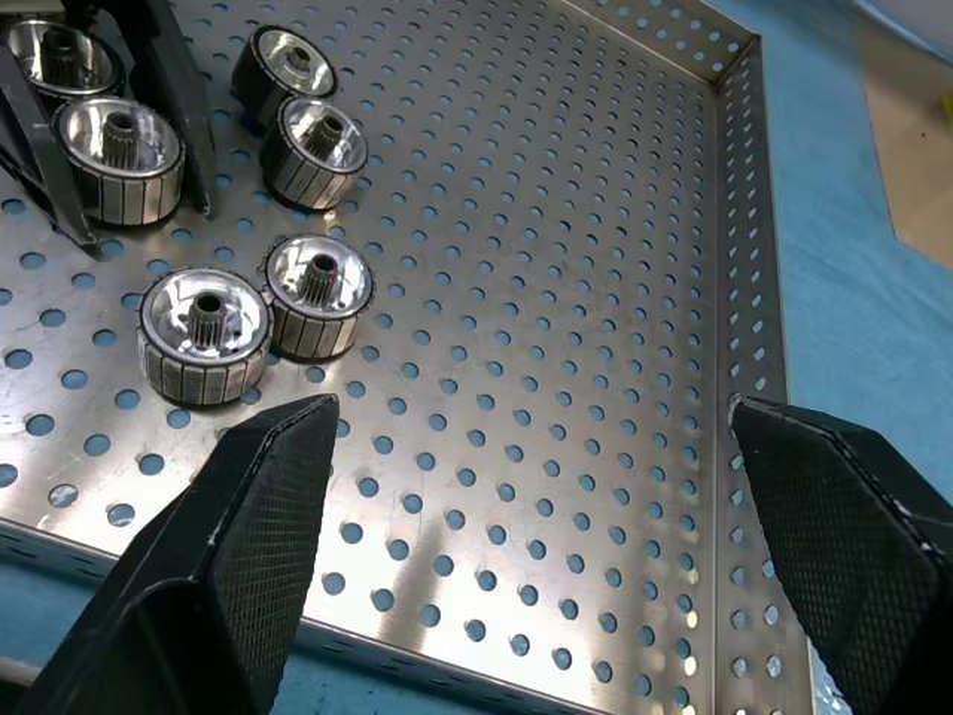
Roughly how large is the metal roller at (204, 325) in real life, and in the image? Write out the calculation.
Physical size ≈ 4.0 cm
Endpoints: (204, 268), (204, 405)
Size in pixels = 405 − 268 = 137 px
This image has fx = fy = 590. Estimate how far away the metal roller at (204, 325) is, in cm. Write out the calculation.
Distance = focal length × physical size ÷ size in pixels = 590 × 4.0 ÷ 137 = 17.2 cm
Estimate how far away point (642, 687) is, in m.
0.184
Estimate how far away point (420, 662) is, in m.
0.162
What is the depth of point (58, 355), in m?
0.164
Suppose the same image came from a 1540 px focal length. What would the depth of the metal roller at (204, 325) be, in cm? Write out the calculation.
Distance = focal length × physical size ÷ size in pixels = 1540 × 4.0 ÷ 137 = 45.0 cm
